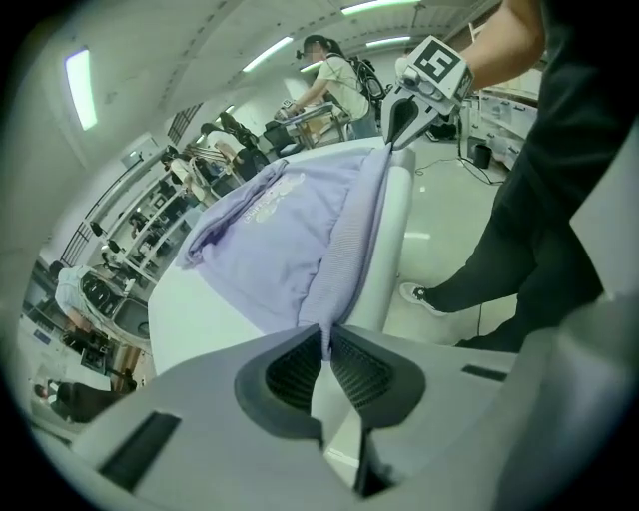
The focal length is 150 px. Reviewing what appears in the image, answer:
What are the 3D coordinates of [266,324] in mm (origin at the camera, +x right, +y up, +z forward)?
(-79, -101, 188)

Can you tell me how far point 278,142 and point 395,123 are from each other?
3342 mm

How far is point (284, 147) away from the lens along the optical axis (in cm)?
270.6

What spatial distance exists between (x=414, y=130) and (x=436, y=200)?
1525 mm

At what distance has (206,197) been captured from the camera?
1.709 m

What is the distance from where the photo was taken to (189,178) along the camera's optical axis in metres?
1.441

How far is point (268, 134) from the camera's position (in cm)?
252.3

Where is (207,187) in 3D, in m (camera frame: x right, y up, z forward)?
(-1.539, 0.856, 1.625)

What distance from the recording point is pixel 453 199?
3.973ft

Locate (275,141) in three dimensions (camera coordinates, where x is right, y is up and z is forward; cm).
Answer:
(-98.8, 226.2, 261.5)

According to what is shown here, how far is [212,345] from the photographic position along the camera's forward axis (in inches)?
7.57

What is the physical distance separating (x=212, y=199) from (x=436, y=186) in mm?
2873

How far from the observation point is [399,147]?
0.213 metres

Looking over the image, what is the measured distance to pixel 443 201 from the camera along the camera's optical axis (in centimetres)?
124.6

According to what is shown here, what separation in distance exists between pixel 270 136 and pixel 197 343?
139.67 inches

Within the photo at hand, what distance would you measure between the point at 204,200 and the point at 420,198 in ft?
8.993

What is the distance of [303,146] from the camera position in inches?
104.79
